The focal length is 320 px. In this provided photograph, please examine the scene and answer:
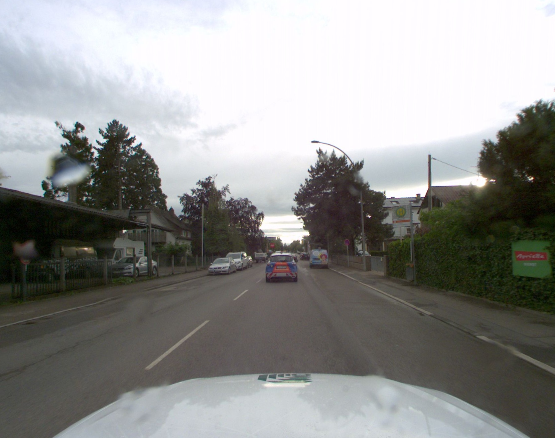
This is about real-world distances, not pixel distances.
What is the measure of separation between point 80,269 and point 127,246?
1090cm

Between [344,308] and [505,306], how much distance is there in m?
3.89

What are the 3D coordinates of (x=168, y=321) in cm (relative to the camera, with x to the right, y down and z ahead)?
(-259, 240, 750)

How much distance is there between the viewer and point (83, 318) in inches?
343

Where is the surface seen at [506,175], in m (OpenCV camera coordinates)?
(5.52, -1.01, 7.92)

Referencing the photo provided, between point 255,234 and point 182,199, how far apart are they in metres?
16.1

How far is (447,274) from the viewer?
11.0 meters

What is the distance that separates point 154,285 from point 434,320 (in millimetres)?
14035

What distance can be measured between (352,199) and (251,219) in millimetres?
37290

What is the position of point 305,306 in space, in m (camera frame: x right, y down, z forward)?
(0.76, 2.39, 8.72)

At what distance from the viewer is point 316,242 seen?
6869cm

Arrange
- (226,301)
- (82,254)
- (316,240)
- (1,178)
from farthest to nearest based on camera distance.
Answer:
(316,240)
(1,178)
(82,254)
(226,301)

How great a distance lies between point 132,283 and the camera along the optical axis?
17900 mm

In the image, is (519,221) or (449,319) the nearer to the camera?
(449,319)

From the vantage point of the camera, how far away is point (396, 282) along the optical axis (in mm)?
14374

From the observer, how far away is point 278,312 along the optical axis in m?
7.92

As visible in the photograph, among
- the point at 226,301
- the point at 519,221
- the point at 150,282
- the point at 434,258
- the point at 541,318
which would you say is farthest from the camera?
the point at 150,282

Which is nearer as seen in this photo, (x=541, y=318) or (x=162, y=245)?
(x=541, y=318)

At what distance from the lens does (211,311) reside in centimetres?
833

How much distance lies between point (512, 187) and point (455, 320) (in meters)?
3.69

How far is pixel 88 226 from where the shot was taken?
25327 millimetres

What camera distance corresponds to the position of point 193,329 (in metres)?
6.35
